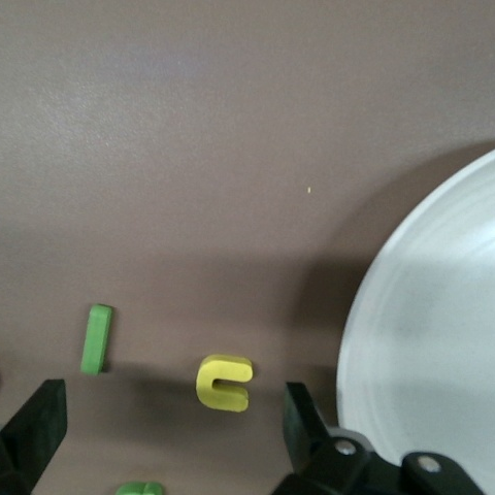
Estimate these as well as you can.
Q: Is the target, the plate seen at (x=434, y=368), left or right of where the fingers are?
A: right
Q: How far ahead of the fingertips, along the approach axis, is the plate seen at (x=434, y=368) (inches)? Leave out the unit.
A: 0.3
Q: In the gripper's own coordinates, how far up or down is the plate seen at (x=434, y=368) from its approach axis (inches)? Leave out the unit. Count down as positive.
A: -0.3
